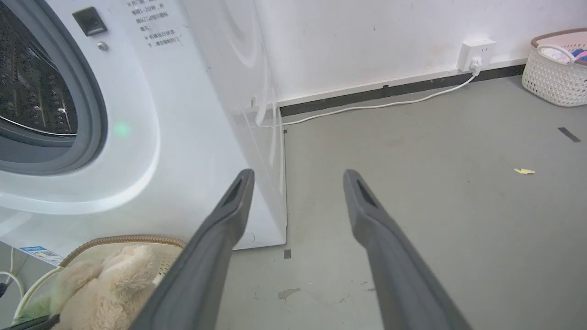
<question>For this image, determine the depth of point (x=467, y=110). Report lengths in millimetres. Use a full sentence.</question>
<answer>The estimated depth of point (x=467, y=110) from the camera is 713 millimetres.</answer>
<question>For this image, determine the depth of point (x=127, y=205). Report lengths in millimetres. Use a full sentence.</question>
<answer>The estimated depth of point (x=127, y=205) from the camera is 363 millimetres.</answer>
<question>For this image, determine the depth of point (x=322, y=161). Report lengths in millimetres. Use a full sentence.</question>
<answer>The estimated depth of point (x=322, y=161) from the camera is 684 millimetres.</answer>
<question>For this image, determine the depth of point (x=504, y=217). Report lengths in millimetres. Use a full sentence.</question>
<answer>The estimated depth of point (x=504, y=217) from the camera is 467 millimetres.</answer>
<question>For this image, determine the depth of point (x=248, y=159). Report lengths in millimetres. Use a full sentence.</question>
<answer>The estimated depth of point (x=248, y=159) from the camera is 304 millimetres.</answer>
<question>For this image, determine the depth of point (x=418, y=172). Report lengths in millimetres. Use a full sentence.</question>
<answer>The estimated depth of point (x=418, y=172) from the camera is 590 millimetres.</answer>
